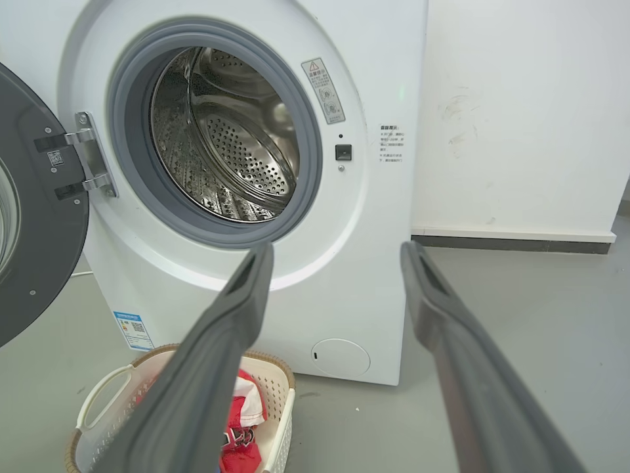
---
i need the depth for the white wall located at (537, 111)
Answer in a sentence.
The camera sees the white wall located at (537, 111) at a depth of 33.2 inches.
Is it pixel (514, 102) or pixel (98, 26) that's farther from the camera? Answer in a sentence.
From the camera's viewpoint, the farther of pixel (514, 102) and pixel (98, 26) is pixel (514, 102).
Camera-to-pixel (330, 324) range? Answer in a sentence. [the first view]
In camera coordinates, pixel (330, 324) has a depth of 22.7 inches.
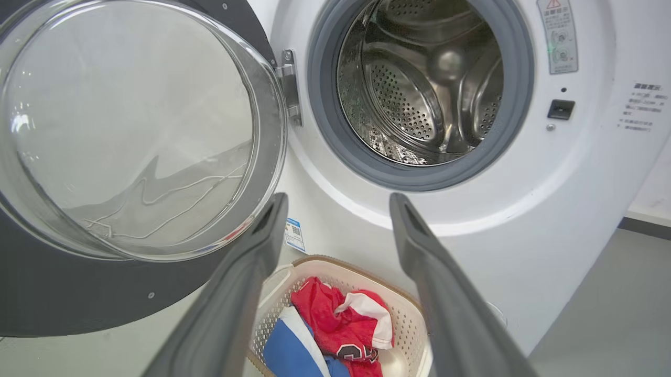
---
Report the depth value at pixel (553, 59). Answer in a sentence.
Pixel (553, 59) appears at a camera distance of 10.7 inches.
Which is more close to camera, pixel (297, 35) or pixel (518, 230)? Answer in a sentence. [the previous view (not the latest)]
Comparing pixel (297, 35) and pixel (518, 230), the smaller distance from the camera belongs to pixel (297, 35).
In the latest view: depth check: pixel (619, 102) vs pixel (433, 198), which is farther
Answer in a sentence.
For pixel (619, 102) versus pixel (433, 198), the deeper object is pixel (433, 198).
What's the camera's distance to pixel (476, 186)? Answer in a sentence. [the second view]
The estimated depth of pixel (476, 186) from the camera is 15.2 inches.
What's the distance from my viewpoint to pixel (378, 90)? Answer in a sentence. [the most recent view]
The distance from the camera to pixel (378, 90) is 30.8 inches.
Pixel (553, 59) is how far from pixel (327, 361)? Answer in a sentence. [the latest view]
Between pixel (327, 361) and pixel (553, 59), the distance is 20.9 inches.
